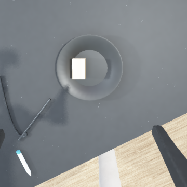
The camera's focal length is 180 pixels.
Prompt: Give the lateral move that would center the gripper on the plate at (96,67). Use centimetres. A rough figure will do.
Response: 5 centimetres right

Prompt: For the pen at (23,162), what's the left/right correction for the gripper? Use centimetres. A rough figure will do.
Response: 15 centimetres left

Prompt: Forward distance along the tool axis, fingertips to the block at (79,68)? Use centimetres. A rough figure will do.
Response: approx. 26 centimetres

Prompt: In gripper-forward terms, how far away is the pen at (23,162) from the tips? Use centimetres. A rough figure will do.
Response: approx. 21 centimetres

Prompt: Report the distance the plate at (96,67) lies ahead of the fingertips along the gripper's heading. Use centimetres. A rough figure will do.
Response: approx. 28 centimetres

